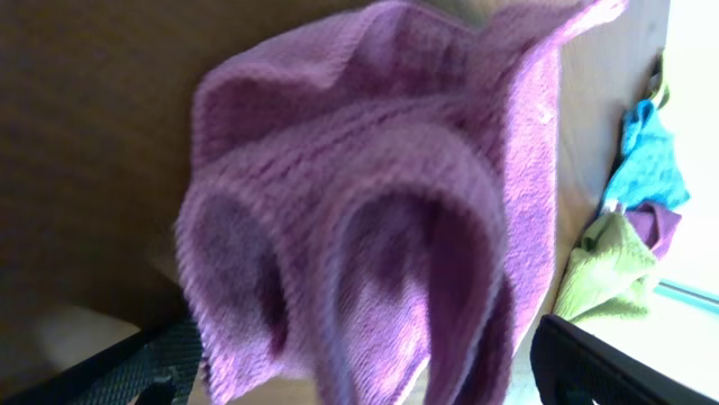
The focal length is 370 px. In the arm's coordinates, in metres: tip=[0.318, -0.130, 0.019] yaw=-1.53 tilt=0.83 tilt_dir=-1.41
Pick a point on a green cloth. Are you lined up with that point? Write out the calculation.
Green cloth: at (610, 280)
Spot straight below the gripper: (355, 330)
Offset right in the image ≈ 0.407 m
Offset up in the image ≈ -0.166 m (measured parallel to the ground, though from here the point appears above the landing spot)
Image right, in the arm's axes = (cos(yaw), sin(yaw)) = (cos(-1.53), sin(-1.53)) = (0.041, -0.999)
Image up, in the arm's axes = (-sin(yaw), cos(yaw)) = (0.999, 0.041)
Move = offset right × image right + offset up × image up = 0.407 × (0.041, -0.999) + (-0.166) × (0.999, 0.041) = (-0.149, -0.413) m
Target = tip + move = (0.318, -0.130) + (-0.149, -0.413) = (0.169, -0.543) m
Length of the move = √((-0.149)² + (-0.413)²) = 0.439 m
Lined up (within 0.02 m)? 0.439 ≥ 0.02, so no
